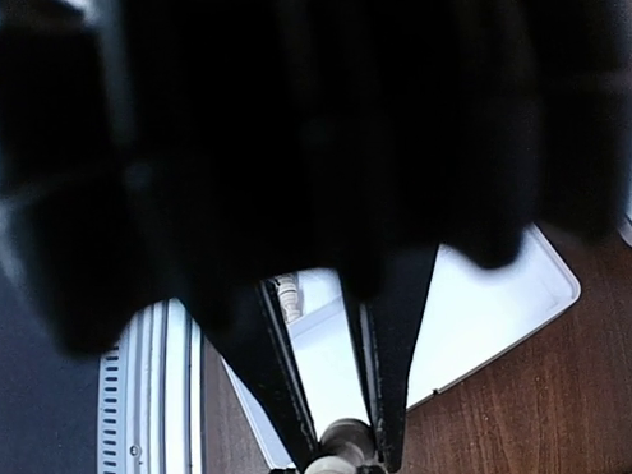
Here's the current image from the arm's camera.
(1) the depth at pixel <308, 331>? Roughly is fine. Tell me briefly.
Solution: Around 0.37 m.
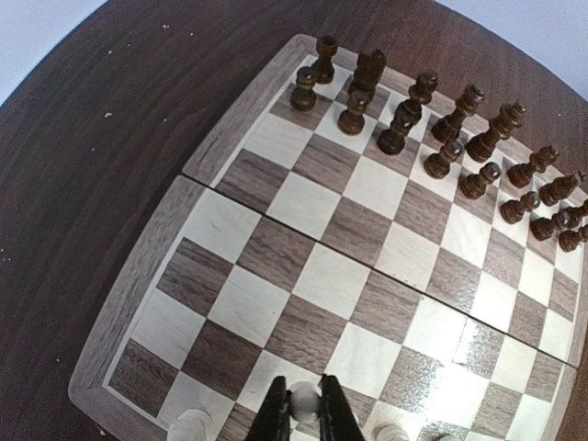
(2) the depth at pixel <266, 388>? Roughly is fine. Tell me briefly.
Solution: Around 0.13 m.
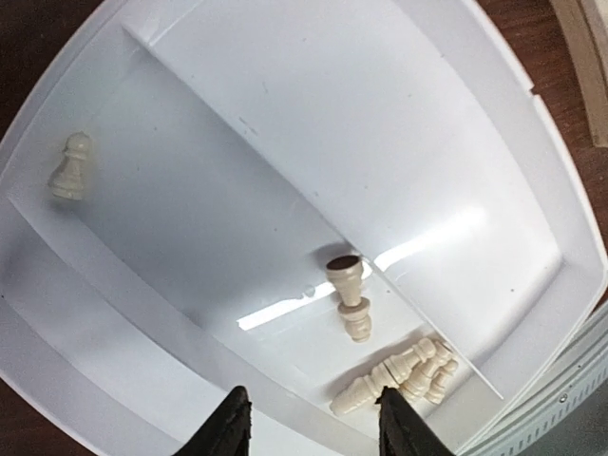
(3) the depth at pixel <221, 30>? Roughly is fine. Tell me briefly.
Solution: Around 0.11 m.
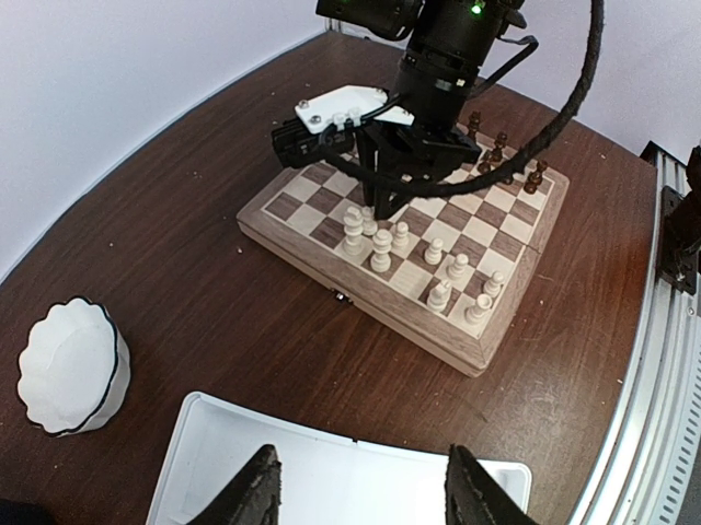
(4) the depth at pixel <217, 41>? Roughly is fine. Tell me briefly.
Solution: Around 0.52 m.
